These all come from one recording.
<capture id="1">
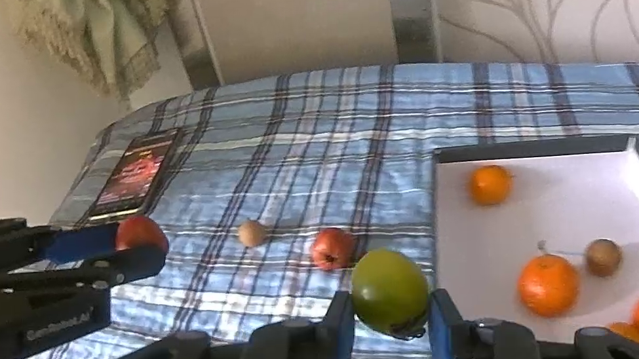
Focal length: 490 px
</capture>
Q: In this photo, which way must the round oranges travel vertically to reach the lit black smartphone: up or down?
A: Up.
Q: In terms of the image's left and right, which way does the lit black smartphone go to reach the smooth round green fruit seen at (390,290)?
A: Right.
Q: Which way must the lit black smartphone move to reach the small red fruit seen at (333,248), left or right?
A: Right.
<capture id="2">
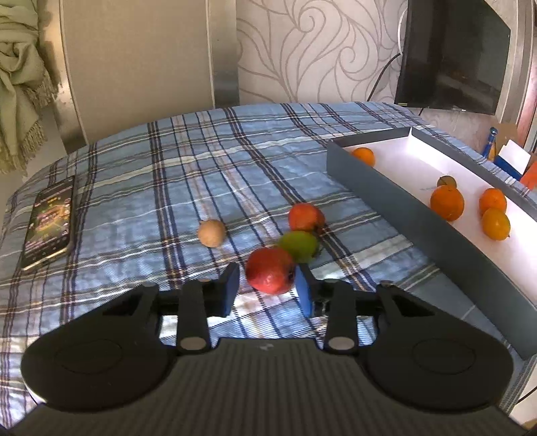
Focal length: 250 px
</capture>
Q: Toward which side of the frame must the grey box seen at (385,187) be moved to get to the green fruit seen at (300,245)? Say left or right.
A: Left.
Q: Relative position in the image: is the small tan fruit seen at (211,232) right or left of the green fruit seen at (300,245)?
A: Left.
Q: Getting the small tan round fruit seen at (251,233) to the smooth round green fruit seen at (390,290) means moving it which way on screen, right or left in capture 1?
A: Right.
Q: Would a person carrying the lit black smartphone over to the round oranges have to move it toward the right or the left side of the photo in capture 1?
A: Right.
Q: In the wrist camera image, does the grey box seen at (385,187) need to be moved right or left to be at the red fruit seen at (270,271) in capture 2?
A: Left.
